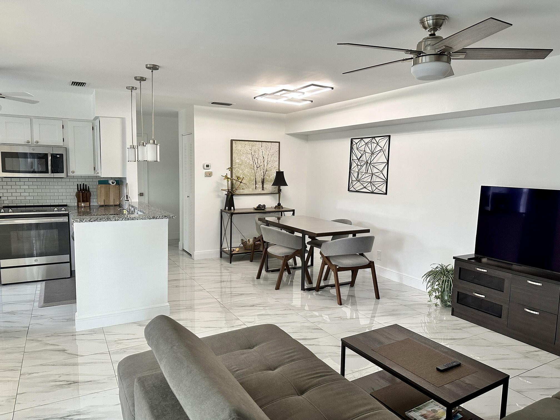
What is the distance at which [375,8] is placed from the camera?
2287 mm

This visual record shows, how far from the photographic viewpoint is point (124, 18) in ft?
8.33

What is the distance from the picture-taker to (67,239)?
507 centimetres

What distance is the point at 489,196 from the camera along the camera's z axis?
390 centimetres

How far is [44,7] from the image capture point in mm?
2389

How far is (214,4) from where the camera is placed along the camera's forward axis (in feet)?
7.52

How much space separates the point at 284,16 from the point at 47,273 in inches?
178

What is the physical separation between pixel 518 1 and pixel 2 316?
502cm

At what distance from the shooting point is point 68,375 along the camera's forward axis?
9.18 ft

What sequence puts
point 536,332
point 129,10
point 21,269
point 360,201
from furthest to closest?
point 360,201 > point 21,269 > point 536,332 > point 129,10

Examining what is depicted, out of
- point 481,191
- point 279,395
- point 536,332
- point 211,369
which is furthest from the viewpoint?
point 481,191

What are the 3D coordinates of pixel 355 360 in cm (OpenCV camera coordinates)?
(62, 123, 313)

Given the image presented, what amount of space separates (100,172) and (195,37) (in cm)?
302

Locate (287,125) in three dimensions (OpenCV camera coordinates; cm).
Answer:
(13, -154, 698)

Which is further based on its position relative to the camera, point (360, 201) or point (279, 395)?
point (360, 201)

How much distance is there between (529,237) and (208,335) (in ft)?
10.3

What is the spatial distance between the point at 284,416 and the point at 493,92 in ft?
11.4

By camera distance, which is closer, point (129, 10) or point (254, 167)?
point (129, 10)

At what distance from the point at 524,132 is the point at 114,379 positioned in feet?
14.2

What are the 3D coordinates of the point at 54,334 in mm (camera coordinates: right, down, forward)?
(-2058, 1139, 3479)

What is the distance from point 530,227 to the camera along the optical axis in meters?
3.55

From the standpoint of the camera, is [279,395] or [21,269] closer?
[279,395]

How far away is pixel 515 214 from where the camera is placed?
367 centimetres
